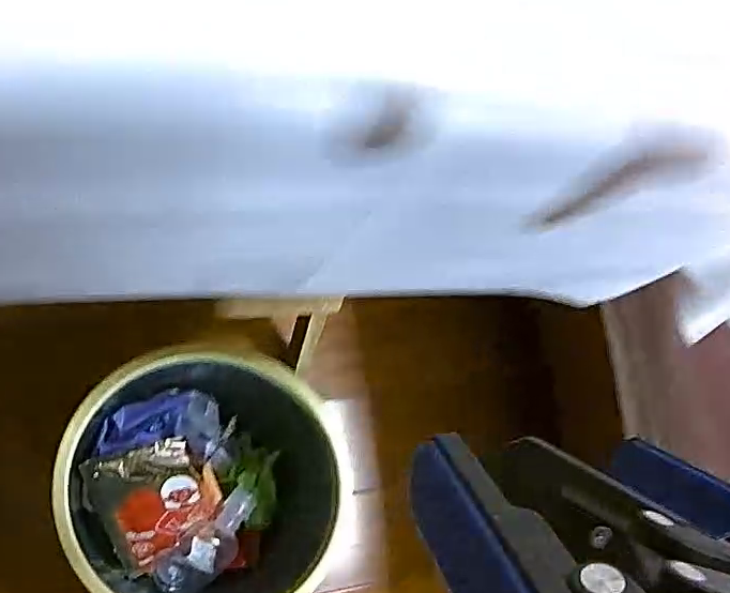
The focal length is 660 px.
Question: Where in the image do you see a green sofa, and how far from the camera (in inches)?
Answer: I don't see a green sofa.

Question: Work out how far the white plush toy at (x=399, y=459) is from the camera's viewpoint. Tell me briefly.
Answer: This image doesn't seem to have a white plush toy in it.

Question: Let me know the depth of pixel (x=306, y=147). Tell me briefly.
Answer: 5.7 inches from the camera.

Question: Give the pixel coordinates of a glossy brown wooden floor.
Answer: (x=445, y=400)

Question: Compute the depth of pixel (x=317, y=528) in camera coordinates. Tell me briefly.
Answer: Close to 21.5 inches.

